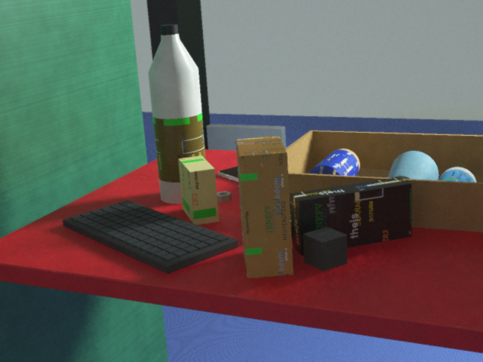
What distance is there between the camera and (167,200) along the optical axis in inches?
52.90

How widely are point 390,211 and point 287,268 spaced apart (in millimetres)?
192

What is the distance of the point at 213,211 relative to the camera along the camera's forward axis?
1.22 meters

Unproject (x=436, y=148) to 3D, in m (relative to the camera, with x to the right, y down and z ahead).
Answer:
(0.365, -0.061, 1.395)

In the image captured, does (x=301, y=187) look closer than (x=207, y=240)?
No

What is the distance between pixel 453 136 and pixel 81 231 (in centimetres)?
69.1

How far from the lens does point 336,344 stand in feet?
8.18

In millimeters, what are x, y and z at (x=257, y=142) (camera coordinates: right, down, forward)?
(22, -53, 1020)

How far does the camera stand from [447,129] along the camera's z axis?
530.3cm

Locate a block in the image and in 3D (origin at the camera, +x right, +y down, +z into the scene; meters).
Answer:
(325, 248), at (0.113, 0.091, 1.001)

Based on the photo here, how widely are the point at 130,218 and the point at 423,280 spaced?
497 mm

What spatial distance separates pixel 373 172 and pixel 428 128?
4096mm

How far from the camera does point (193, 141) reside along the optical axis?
4.301 feet

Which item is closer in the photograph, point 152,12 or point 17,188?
point 17,188

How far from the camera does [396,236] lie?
110.0 centimetres

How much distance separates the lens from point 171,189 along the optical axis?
4.364 feet

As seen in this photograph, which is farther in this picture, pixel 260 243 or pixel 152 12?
pixel 152 12

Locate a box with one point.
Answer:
(198, 190)

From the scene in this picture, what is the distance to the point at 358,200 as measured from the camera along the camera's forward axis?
3.503 feet
